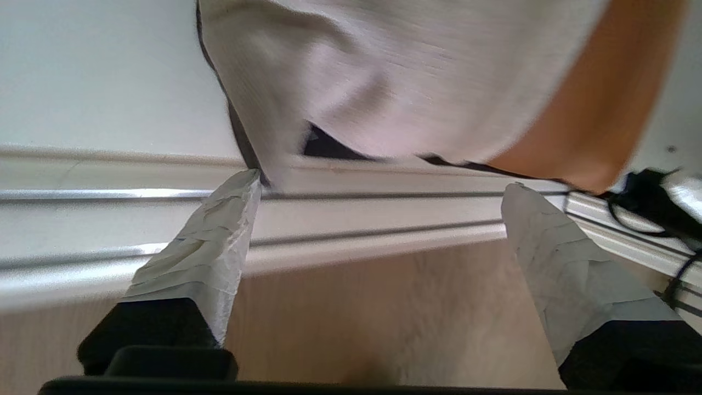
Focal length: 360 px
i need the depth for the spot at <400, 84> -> 183 millimeters
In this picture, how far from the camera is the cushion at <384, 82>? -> 179 millimeters
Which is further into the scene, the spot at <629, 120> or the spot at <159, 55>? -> the spot at <629, 120>
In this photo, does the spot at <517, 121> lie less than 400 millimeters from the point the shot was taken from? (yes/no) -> yes
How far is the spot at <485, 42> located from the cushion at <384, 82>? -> 61 millimeters
